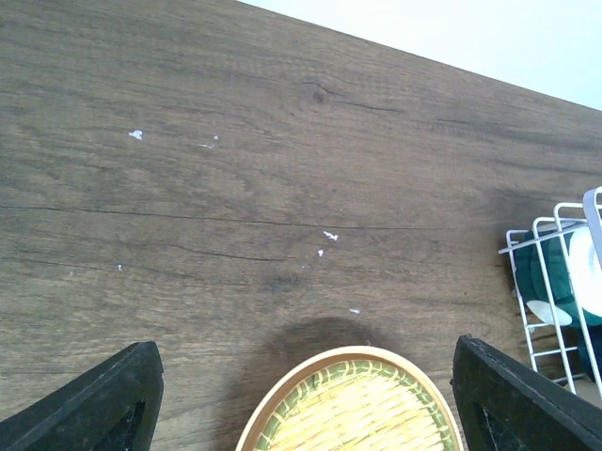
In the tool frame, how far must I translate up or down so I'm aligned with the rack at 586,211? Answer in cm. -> Go 4.7 cm down.
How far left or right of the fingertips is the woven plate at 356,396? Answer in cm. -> Around 3.9 cm to the right.
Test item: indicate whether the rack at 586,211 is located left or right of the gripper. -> The answer is right.
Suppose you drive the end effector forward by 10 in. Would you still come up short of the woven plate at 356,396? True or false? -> False.
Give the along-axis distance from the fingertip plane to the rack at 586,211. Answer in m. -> 0.220 m more.
